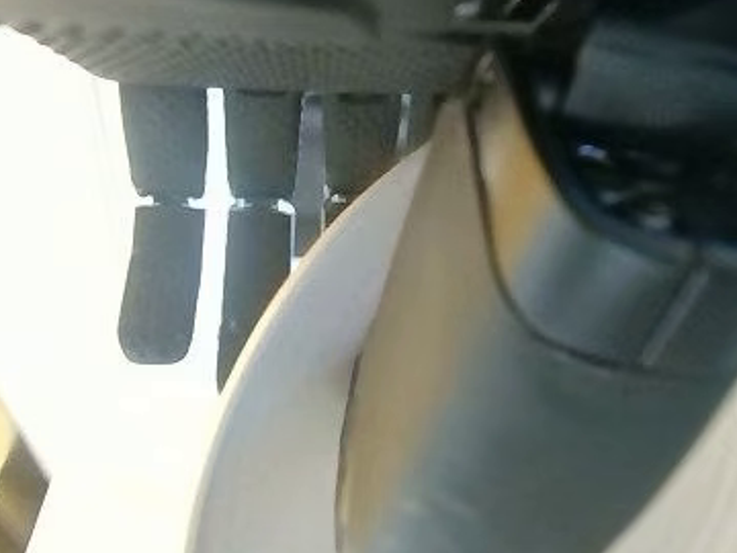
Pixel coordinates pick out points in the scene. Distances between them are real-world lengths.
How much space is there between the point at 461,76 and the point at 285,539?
0.089 meters

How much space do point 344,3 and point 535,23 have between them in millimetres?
20

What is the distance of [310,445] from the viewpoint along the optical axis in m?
0.109

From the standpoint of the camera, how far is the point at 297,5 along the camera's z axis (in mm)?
67

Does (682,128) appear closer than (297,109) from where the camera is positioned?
Yes

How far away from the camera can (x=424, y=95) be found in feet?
0.252

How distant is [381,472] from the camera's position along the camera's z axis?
9.3 cm

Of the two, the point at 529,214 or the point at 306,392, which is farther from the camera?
the point at 306,392

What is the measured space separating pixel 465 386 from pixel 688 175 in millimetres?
31

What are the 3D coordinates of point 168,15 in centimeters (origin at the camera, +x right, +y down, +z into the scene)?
(-2.3, -3.0, 7.0)

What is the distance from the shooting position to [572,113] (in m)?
0.058

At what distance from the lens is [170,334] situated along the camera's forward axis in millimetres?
125

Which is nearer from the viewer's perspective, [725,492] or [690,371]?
[690,371]

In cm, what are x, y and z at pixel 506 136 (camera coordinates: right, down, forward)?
(1.3, -1.3, 6.0)

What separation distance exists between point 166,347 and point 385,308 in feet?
0.190

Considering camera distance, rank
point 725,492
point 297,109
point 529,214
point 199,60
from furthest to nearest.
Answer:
point 725,492 > point 297,109 > point 199,60 > point 529,214

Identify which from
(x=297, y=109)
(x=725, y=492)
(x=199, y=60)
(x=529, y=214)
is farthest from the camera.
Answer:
(x=725, y=492)

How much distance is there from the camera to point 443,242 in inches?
2.82

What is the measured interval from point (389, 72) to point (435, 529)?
62 millimetres

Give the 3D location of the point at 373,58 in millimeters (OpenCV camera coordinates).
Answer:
(0, -26, 74)

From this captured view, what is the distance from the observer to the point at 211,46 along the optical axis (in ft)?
0.255

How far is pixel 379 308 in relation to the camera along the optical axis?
0.306 ft
